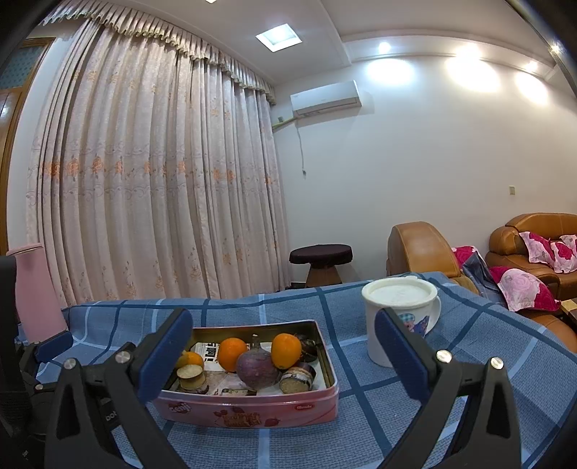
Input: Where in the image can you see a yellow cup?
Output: I don't see the yellow cup anywhere in the frame.
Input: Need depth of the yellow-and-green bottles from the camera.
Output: No yellow-and-green bottles in view, so I can't say.
